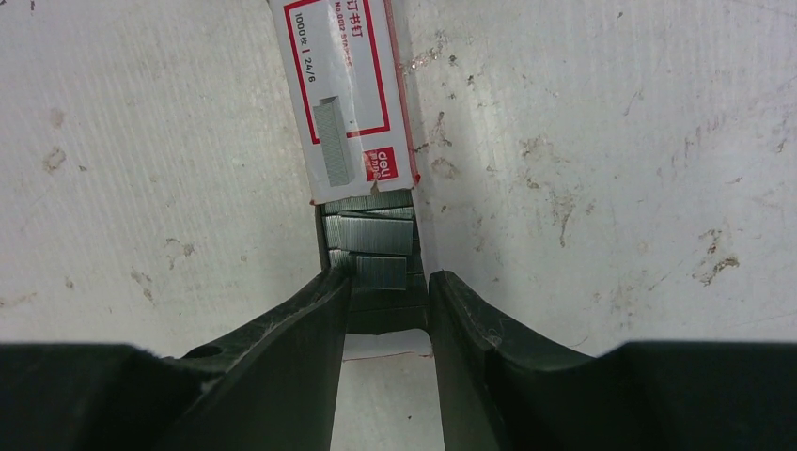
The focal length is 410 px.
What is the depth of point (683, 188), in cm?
14.5
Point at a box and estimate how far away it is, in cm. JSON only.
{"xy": [335, 37], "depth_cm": 12.7}
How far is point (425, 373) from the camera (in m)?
0.168
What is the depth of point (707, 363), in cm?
3.3
